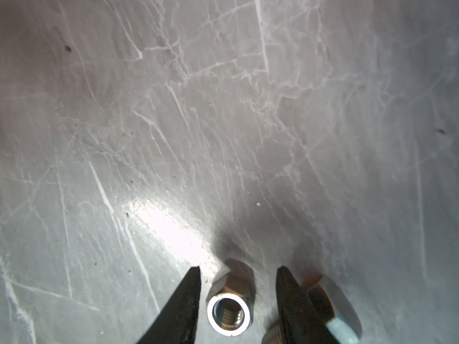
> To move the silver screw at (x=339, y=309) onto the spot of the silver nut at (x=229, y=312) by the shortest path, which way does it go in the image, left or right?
left
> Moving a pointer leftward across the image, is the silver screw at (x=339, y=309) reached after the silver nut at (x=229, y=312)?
no
